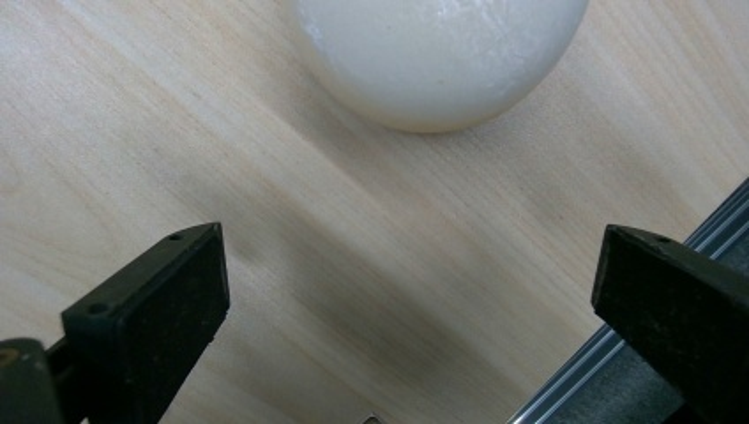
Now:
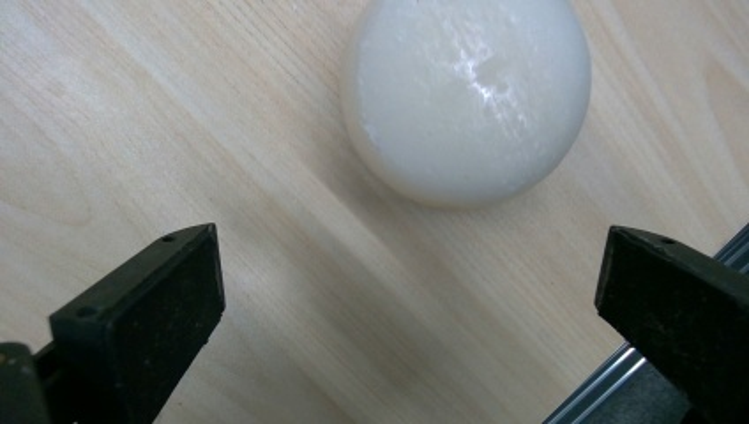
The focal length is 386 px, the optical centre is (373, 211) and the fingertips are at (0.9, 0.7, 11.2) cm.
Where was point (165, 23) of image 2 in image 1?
out of view
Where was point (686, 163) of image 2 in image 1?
[719, 61]
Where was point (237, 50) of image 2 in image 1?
out of view
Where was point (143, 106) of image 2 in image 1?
[60, 44]
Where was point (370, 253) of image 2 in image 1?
[346, 197]
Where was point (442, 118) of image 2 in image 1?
[402, 5]
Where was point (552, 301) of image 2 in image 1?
[561, 237]
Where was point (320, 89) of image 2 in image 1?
[267, 5]
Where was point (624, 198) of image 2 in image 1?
[645, 112]
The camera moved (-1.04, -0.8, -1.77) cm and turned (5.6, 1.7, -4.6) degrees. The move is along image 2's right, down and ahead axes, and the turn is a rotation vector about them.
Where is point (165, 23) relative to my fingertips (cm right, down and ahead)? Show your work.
In image 1: out of view, so can't triangulate
Depth: about 11.8 cm
Right of the camera: about -6.5 cm
Down from the camera: about -5.8 cm
Offset = (right, down, depth) - fingertips = (-6.5, -5.8, 11.8) - (0.9, 0.7, 11.2) = (-7.4, -6.5, 0.6) cm
Is that point where the fingertips would close? no
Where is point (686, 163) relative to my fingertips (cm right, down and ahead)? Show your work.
In image 1: (719, 61)
Lens distortion: small
Corrected for the turn = (719, 61) rotated by (-5.6, -1.7, 4.6) degrees = (698, 132)
Parallax in y = 132 - 163 = -31 px
Pixels from centre = 132 - 211 = -79 px
Depth = (focal length * move down - pixels from centre * move ahead) / parallax = (386 * (-0.8) - (-79) * (-1.77)) / (-31) = (-308.8 - 139.83) / (-31) = -448.63 / (-31) = 14.5 cm
Right of the camera = (x - centre x) * depth / focal length = (686 - 373) * 14.5 / 386 = 11.8 cm
Down from the camera = (y - centre y) * depth / focal length = (163 - 211) * 14.5 / 386 = -1.8 cm
Offset = (right, down, depth) - fingertips = (11.8, -1.8, 14.5) - (0.9, 0.7, 11.2) = (10.9, -2.5, 3.3) cm
Is that point where the fingertips would close? no
